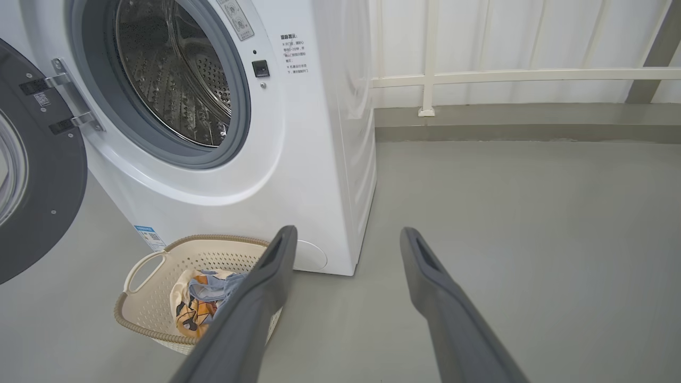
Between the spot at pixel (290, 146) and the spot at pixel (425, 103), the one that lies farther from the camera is the spot at pixel (425, 103).
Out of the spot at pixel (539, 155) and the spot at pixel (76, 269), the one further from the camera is the spot at pixel (539, 155).
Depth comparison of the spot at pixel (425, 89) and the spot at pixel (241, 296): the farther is the spot at pixel (425, 89).
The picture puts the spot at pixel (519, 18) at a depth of 911 mm.
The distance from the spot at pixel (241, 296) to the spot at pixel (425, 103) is 1180 mm.
